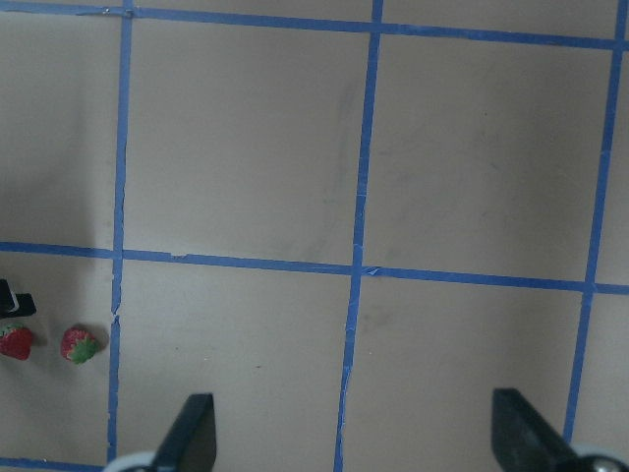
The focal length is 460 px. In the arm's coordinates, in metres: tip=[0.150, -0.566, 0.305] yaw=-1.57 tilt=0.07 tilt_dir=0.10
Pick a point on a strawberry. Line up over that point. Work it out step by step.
Strawberry: pixel (16, 338)
Spot straight below the gripper: (333, 283)
Gap right in the image: about -0.317 m
Gap up in the image: about -0.046 m
Image right, in the arm's axes = (cos(yaw), sin(yaw)) = (cos(-1.57), sin(-1.57)) = (0.001, -1.000)
Image up, in the arm's axes = (-sin(yaw), cos(yaw)) = (1.000, 0.001)
Move = gap right * image right + gap up * image up = -0.317 * (0.001, -1.000) + (-0.046) * (1.000, 0.001) = (-0.046, 0.317) m
Target = tip + move = (0.150, -0.566) + (-0.046, 0.317) = (0.104, -0.249) m
Distance to move = sqrt((-0.046)^2 + 0.317^2) = 0.320 m
Lined up to begin with (within 0.02 m)? 0.320 >= 0.02, so no
